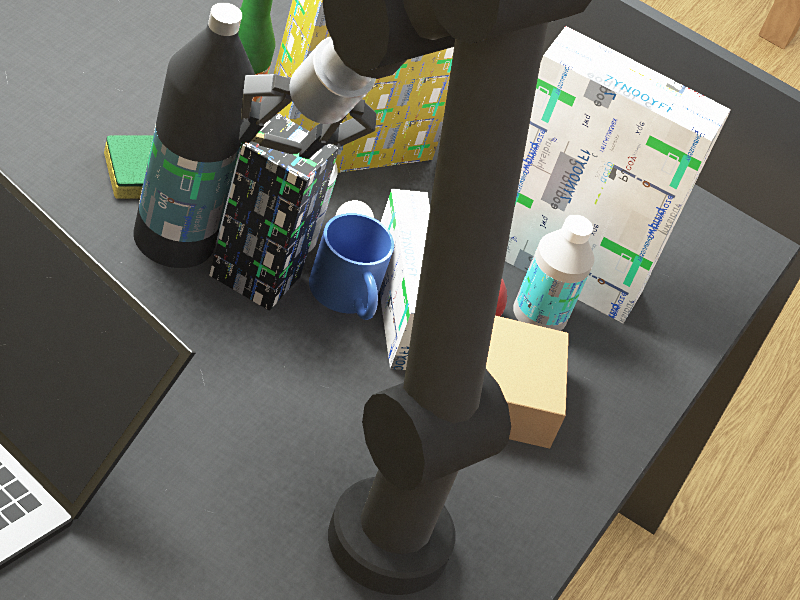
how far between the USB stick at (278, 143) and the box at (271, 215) 0.15 m
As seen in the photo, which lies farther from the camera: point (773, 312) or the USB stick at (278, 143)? point (773, 312)
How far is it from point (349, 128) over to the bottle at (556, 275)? 0.36 m
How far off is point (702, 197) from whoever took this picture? 2.36 m
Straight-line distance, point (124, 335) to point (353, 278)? 0.33 m
